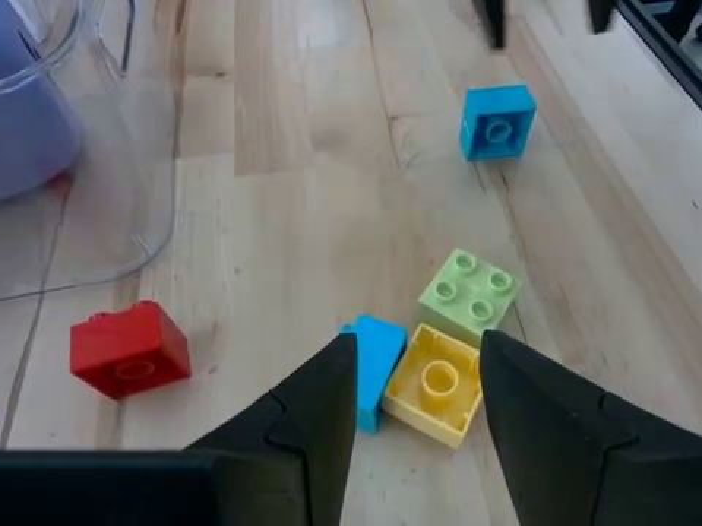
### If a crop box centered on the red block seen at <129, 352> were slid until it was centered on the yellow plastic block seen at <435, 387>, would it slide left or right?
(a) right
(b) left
(a) right

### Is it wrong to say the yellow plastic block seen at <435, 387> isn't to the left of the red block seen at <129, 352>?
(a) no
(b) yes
(a) no

